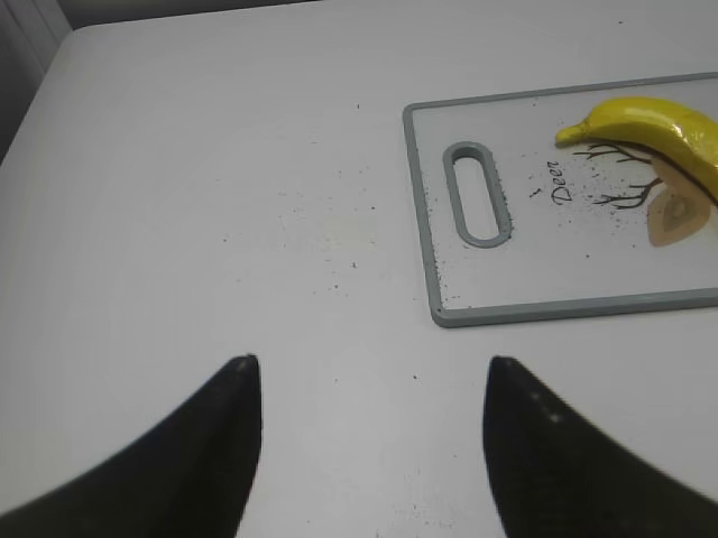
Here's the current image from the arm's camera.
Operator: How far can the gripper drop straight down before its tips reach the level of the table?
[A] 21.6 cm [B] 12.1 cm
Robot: [A] 21.6 cm
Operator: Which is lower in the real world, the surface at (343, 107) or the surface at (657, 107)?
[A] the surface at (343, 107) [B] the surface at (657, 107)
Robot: [A] the surface at (343, 107)
